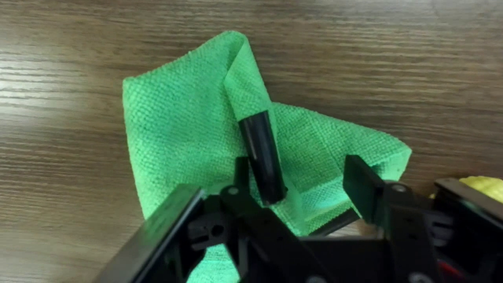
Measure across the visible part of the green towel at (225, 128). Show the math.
Actual size ~ 15.1 cm
Edges: (124, 117), (410, 149)
Size in the image = sqrt((410 - 124)**2 + (149 - 117)**2) = 288 px
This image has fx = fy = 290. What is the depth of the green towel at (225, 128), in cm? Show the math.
Depth = focal length * actual size / size in the image = 290 * 15.1 / 288 = 15.2 cm
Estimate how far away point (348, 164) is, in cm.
16.3
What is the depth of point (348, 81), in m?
0.171
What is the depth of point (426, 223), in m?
0.095
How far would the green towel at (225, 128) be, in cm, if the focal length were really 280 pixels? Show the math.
Depth = focal length * actual size / size in the image = 280 * 15.1 / 288 = 14.7 cm
